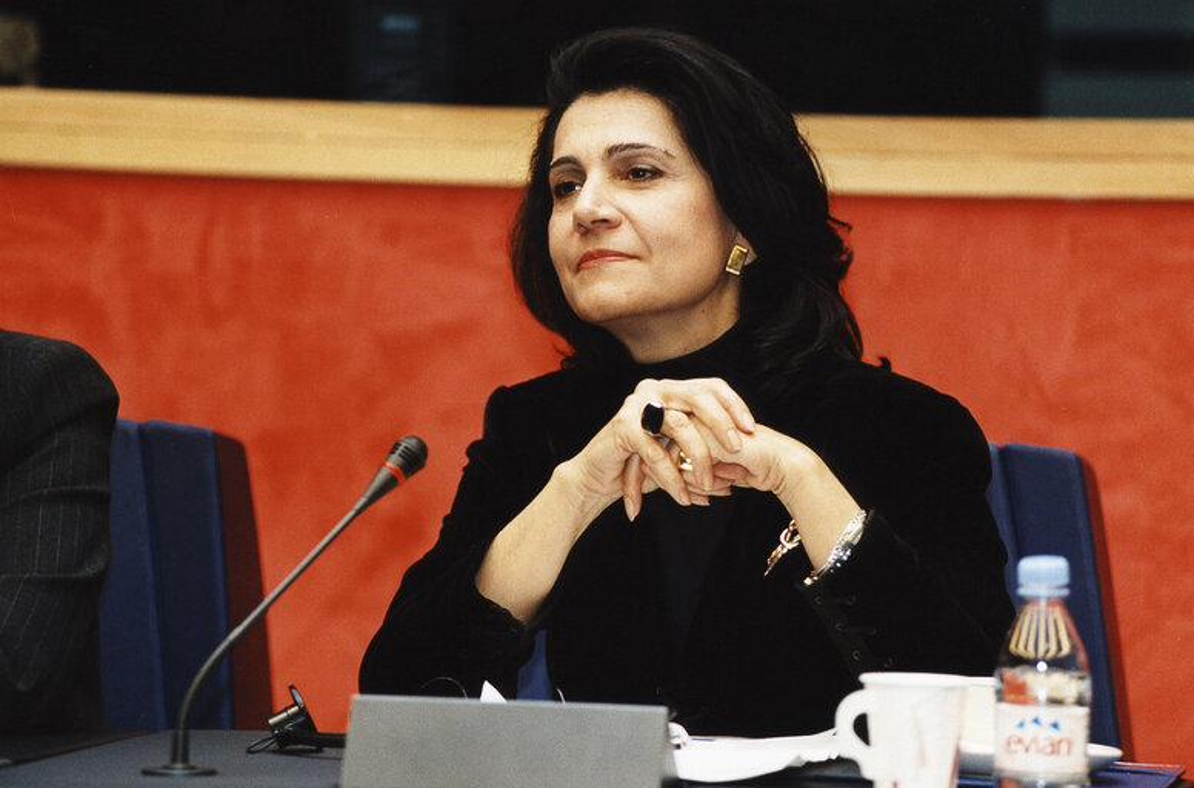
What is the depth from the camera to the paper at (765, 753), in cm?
476.0
